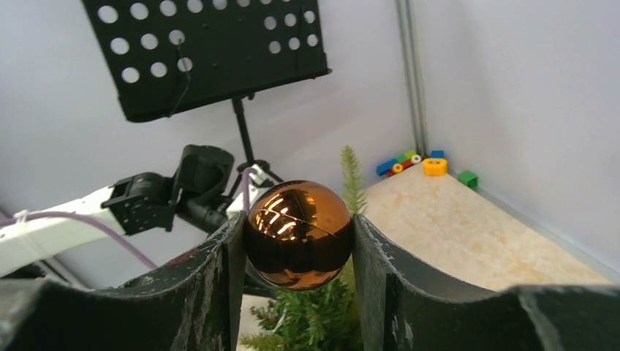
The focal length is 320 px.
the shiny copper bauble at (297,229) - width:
1.7 inches
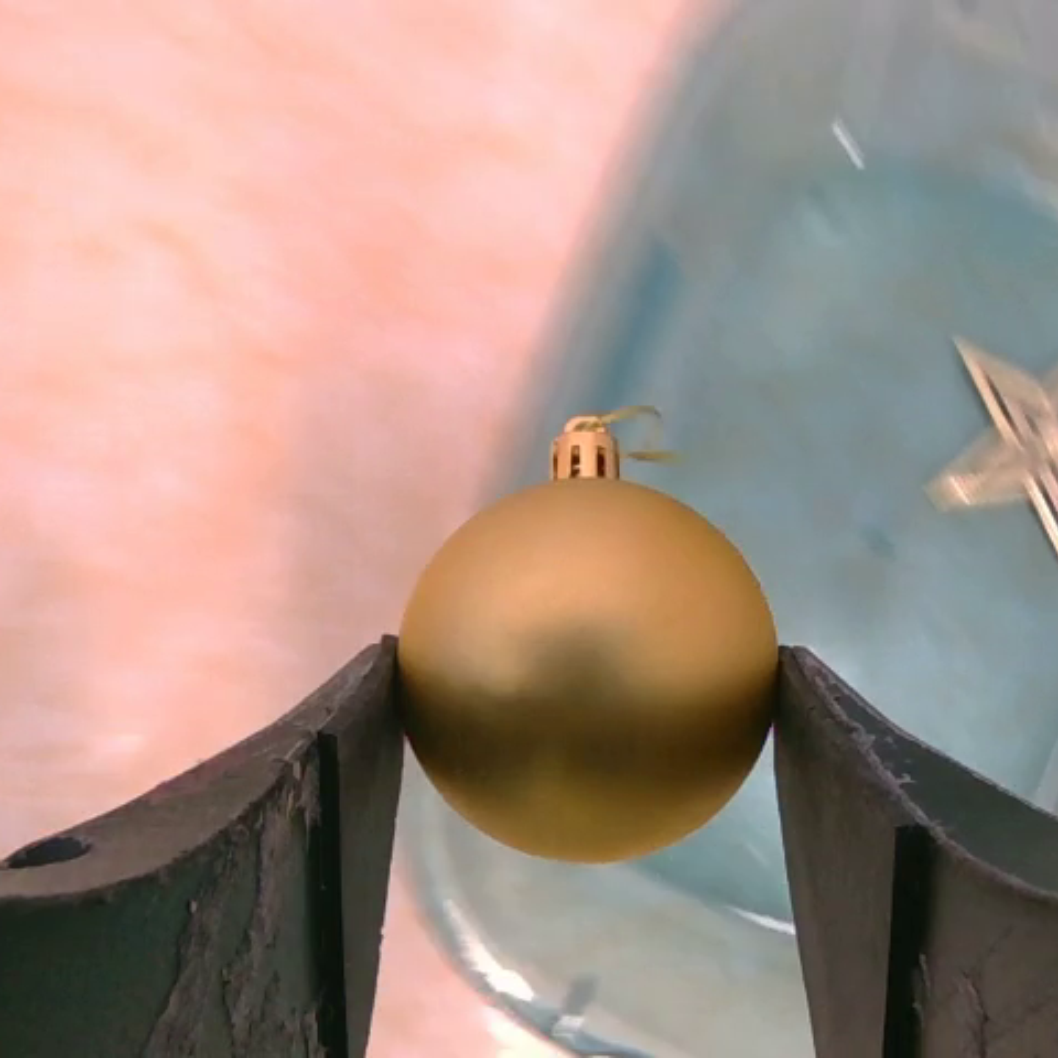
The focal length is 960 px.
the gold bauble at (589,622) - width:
2.2 inches
